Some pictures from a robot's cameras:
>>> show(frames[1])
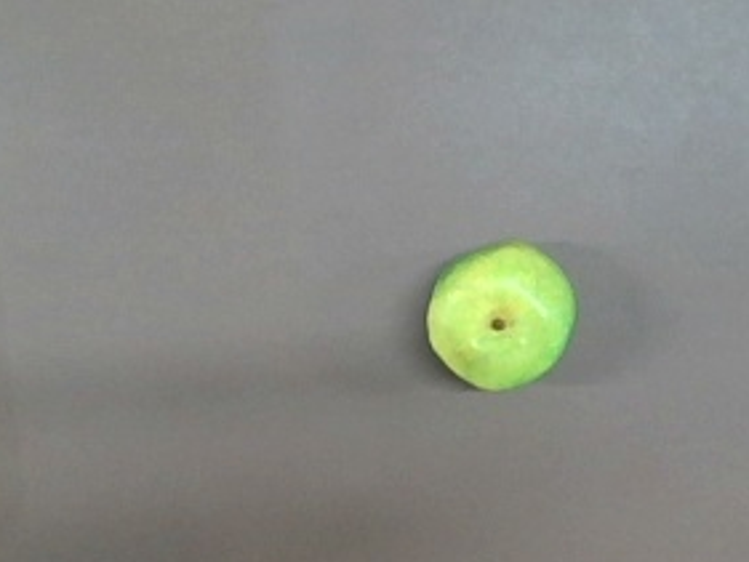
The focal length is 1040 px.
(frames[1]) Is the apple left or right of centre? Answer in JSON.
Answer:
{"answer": "right"}
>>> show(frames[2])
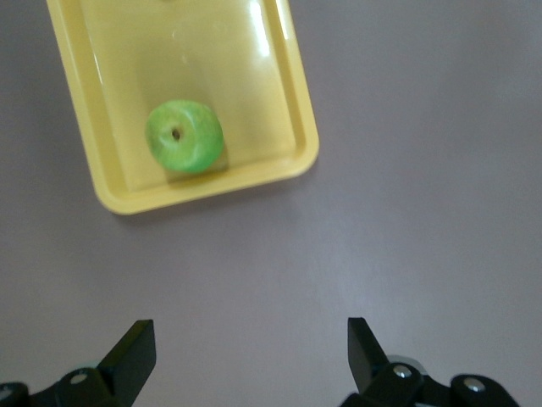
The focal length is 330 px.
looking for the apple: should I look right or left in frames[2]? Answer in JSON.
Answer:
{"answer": "left"}
